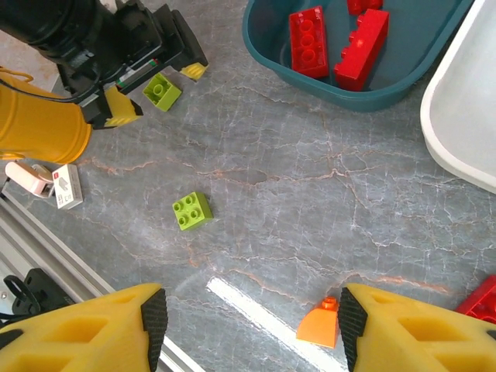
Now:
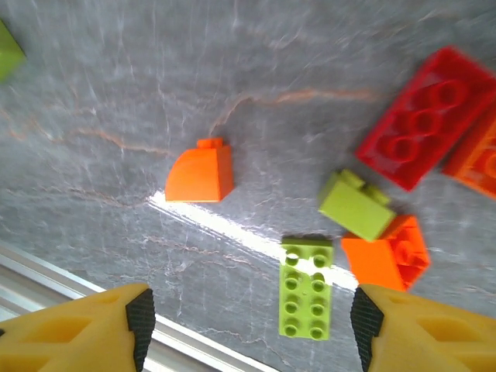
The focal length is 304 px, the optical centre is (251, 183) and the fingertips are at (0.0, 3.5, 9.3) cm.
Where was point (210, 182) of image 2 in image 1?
[329, 333]
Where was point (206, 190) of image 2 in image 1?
[326, 338]
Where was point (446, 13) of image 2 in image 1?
out of view
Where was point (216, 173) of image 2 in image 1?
[334, 329]
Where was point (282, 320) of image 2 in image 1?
out of view
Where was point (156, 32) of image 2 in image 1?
[300, 221]
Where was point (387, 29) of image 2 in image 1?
[460, 250]
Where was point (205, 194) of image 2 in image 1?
[325, 340]
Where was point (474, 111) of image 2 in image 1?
out of view
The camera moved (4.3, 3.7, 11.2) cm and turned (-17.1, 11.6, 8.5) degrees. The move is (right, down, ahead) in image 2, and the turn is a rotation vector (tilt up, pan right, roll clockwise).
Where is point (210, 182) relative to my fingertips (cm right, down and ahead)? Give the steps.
In image 1: (329, 333)
Lens distortion: small
Without the rotation = (329, 333) rotated by (17.1, -11.6, -8.5) degrees = (274, 222)
Disparity in x = 274 - 210 = 64 px
Pixels from centre = 274 - 251 = 23 px
Depth = (focal length · move right - pixels from centre · move ahead) / disparity = (304 · 4.3 - 23 · 11.2) / 64 = (1307.2 - 257.6) / 64 = 1049.6 / 64 = 16.4 cm
Right of the camera = (x - centre x) · depth / focal length = (210 - 251) · 16.4 / 304 = -2.2 cm
Down from the camera = (y - centre y) · depth / focal length = (182 - 183) · 16.4 / 304 = -0.1 cm
From the fingertips = (right, down, depth) - fingertips = (-2.2, -0.1, 16.4) - (0.0, 3.5, 9.3) = (-2.2, -3.6, 7.1) cm
Would closing now pinch that exact spot? no
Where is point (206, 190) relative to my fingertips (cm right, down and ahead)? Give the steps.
In image 1: (326, 338)
Lens distortion: small
Without the rotation = (326, 338) rotated by (17.1, -11.6, -8.5) degrees = (272, 227)
Disparity in x = 272 - 206 = 66 px
Pixels from centre = 272 - 251 = 21 px
Depth = (focal length · move right - pixels from centre · move ahead) / disparity = (304 · 4.3 - 21 · 11.2) / 66 = (1307.2 - 235.2) / 66 = 1072 / 66 = 16.2 cm
Right of the camera = (x - centre x) · depth / focal length = (206 - 251) · 16.2 / 304 = -2.4 cm
Down from the camera = (y - centre y) · depth / focal length = (190 - 183) · 16.2 / 304 = 0.4 cm
From the fingertips = (right, down, depth) - fingertips = (-2.4, 0.4, 16.2) - (0.0, 3.5, 9.3) = (-2.4, -3.1, 6.9) cm
Would closing now pinch that exact spot? no
